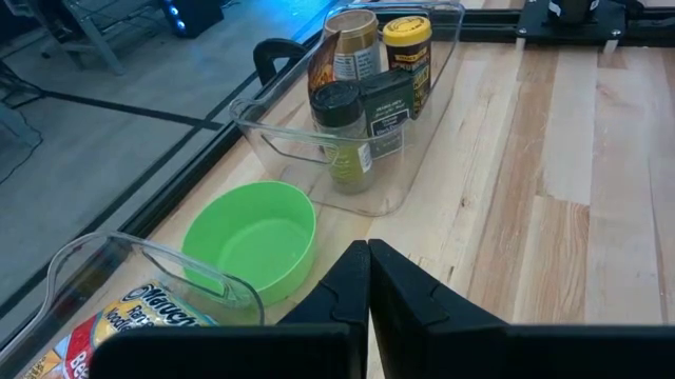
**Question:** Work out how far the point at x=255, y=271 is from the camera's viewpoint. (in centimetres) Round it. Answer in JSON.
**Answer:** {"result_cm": 32}

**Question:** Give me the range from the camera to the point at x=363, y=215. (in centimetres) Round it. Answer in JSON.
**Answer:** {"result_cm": 34}

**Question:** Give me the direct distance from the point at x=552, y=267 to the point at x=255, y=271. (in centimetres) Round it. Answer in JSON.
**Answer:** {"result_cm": 25}

